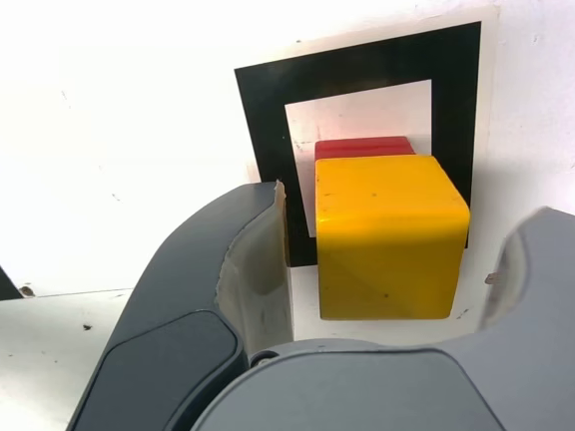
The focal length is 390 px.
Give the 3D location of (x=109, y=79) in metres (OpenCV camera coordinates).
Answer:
(-0.078, -0.059, 0.168)

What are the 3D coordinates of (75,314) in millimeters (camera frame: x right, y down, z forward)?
(-137, 64, 247)

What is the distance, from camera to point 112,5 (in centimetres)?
15.3

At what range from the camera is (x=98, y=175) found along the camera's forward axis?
19.3 centimetres

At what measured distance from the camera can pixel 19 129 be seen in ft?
0.600

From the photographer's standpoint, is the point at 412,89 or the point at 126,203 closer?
the point at 412,89

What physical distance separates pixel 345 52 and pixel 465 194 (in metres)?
0.087

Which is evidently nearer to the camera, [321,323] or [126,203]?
[126,203]

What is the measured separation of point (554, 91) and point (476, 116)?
0.030 m

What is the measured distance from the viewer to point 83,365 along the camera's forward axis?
0.273 metres

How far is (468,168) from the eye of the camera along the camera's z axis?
17.9cm

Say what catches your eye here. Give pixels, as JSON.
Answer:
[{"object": "yellow cube", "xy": [388, 234]}]

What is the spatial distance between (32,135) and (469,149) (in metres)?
0.204

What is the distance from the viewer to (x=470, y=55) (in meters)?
0.155

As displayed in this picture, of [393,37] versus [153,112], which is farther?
[153,112]

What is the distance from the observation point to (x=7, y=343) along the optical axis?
0.876ft

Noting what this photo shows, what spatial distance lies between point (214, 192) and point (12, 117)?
10.0 cm

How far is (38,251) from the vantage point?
0.221m
